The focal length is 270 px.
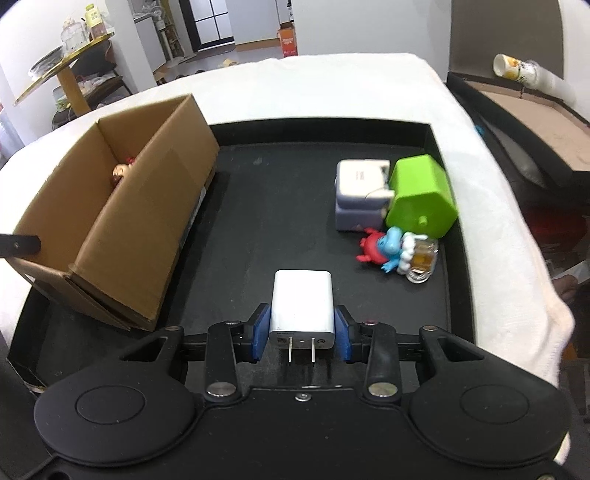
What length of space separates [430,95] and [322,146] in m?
0.241

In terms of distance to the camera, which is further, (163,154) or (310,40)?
(310,40)

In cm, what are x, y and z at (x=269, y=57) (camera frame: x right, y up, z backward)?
(-28.0, 157.2, -190.6)

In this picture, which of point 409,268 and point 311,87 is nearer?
point 409,268

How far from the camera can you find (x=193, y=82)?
542mm

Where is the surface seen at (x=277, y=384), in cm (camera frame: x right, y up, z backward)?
(-1.7, -9.2, -16.6)

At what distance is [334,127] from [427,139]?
10.5cm

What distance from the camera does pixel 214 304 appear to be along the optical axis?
0.205 meters

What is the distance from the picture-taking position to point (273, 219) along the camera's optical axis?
247mm

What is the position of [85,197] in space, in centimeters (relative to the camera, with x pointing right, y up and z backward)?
(-25.2, 5.6, -24.3)

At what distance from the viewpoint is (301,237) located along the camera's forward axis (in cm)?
23.2

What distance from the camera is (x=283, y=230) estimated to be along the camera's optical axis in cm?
23.9

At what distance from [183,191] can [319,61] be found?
0.478 metres

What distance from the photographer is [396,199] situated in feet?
0.617

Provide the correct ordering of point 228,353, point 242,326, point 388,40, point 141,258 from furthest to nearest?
1. point 388,40
2. point 141,258
3. point 242,326
4. point 228,353

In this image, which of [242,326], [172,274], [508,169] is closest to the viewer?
[242,326]

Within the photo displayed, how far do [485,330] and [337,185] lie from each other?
15.6cm

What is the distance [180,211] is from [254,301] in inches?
3.79

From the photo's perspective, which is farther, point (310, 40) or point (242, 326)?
point (310, 40)

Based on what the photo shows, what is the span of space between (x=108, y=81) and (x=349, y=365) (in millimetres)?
1920

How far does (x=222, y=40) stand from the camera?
244.3 centimetres

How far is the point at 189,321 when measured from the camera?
199 millimetres

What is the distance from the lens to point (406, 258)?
189 millimetres
